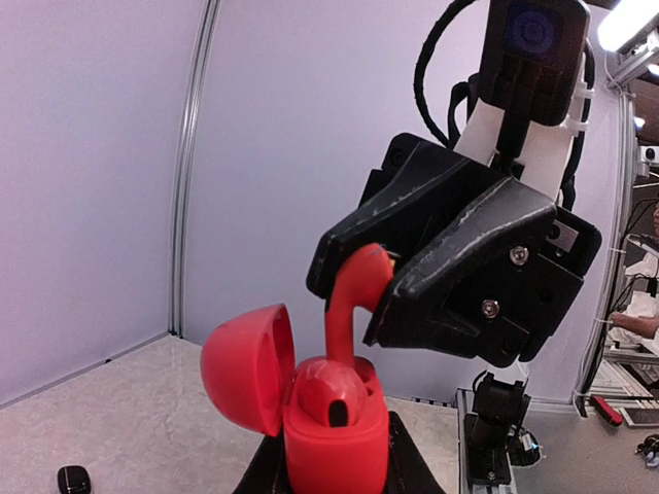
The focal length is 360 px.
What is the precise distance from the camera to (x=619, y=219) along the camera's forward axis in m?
0.590

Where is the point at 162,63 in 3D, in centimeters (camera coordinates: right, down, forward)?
(-39.7, -43.4, 71.9)

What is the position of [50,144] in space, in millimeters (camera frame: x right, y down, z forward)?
(-499, -184, 497)

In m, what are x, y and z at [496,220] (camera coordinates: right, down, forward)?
(0.046, -0.007, 0.093)

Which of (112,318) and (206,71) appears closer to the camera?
(112,318)

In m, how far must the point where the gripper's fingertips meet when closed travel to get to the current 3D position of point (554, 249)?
0.104

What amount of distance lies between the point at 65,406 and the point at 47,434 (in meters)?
0.087

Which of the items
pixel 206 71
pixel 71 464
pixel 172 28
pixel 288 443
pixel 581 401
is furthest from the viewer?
pixel 206 71

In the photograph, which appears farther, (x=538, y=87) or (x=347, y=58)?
(x=347, y=58)

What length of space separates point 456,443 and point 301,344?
0.424 m

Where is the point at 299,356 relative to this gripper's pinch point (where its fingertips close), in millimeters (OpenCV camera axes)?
(-76, 208, 745)

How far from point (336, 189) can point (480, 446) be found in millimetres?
574

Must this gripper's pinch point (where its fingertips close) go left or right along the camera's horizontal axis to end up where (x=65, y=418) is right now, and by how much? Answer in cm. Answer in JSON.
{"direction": "left", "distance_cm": 43.4}

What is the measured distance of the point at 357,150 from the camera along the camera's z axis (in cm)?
75.0

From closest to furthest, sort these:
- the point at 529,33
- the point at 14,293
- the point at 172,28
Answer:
the point at 529,33 < the point at 14,293 < the point at 172,28

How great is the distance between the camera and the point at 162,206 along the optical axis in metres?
0.832

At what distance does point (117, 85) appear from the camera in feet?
2.017

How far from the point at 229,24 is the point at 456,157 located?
0.926 metres

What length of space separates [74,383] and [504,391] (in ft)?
2.454

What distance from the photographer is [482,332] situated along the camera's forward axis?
12.4 cm

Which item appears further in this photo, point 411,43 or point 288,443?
point 411,43

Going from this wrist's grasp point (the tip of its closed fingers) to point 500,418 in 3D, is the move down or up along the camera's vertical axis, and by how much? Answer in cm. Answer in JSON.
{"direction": "down", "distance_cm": 20.8}

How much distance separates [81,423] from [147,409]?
4.85 inches

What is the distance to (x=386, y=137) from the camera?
729 mm

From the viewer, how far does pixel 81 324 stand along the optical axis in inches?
24.45

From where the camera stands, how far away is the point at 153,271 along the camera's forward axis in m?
0.836

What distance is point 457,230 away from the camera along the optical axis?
8.8cm
